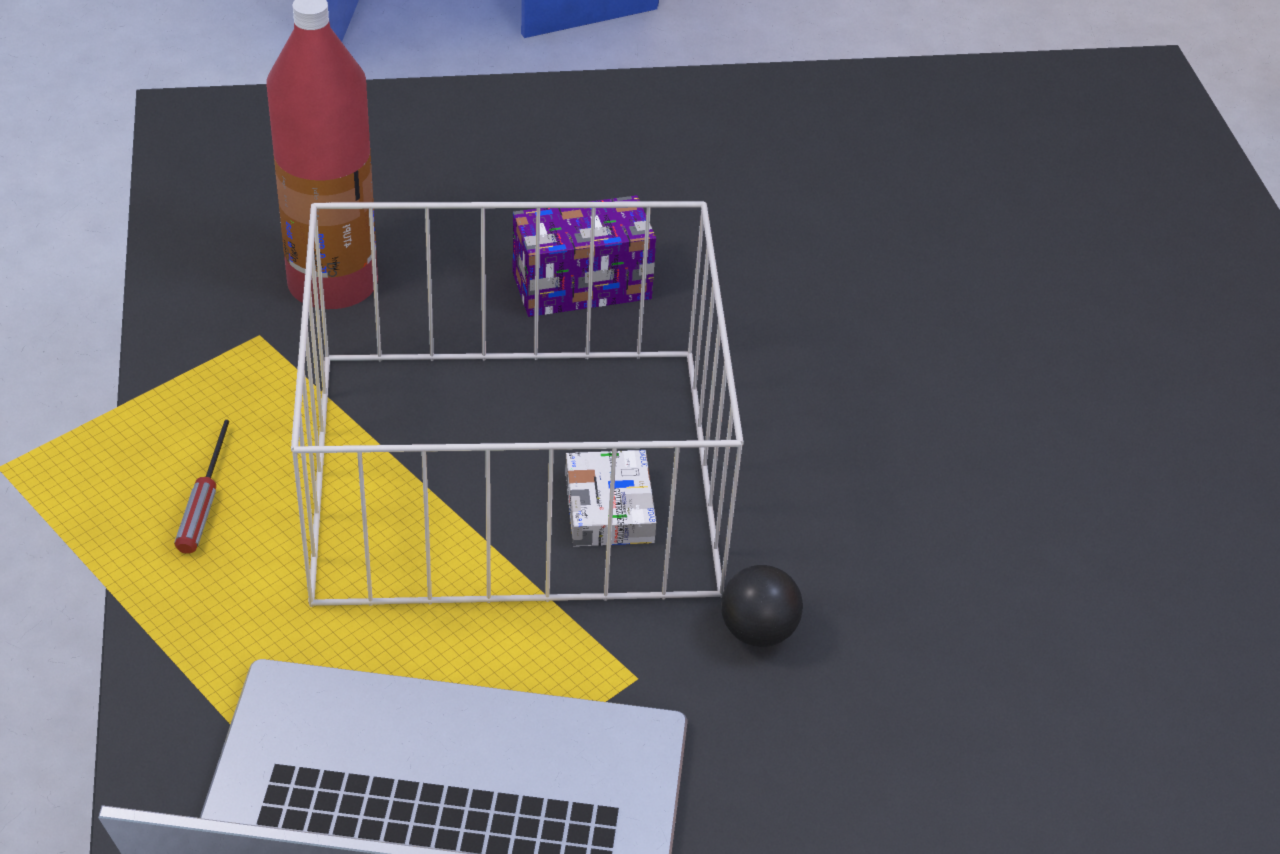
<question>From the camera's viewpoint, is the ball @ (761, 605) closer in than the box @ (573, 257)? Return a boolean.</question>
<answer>True</answer>
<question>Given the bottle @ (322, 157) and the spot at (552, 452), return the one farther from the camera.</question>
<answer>The bottle @ (322, 157).</answer>
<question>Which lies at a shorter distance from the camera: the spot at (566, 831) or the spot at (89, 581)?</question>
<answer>The spot at (566, 831).</answer>
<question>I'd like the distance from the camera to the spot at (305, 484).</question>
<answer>1.53 m.</answer>
